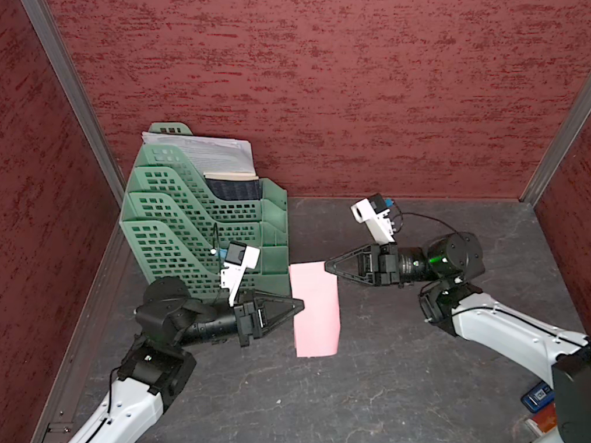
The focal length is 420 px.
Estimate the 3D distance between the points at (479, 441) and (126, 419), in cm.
66.3
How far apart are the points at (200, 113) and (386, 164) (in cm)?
51.1
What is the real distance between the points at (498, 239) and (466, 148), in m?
0.263
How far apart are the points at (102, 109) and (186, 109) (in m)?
0.208
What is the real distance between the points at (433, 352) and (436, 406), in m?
0.117
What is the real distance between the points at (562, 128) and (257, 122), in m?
0.770
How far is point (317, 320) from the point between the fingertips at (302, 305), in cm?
3.8
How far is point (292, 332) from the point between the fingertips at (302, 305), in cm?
4.8
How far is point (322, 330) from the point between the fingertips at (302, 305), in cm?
5.3
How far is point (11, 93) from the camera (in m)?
0.795
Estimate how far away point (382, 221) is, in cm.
67.7
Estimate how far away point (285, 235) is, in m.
1.096
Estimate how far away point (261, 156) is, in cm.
115.2
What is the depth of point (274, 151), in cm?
114.1
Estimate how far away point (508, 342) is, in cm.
55.5
